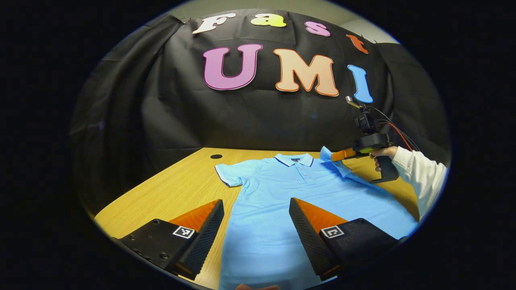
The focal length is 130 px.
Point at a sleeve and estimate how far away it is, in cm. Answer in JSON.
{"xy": [239, 171], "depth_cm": 39.8}
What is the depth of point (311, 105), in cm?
55.1
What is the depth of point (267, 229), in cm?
17.6
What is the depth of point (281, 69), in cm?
50.7
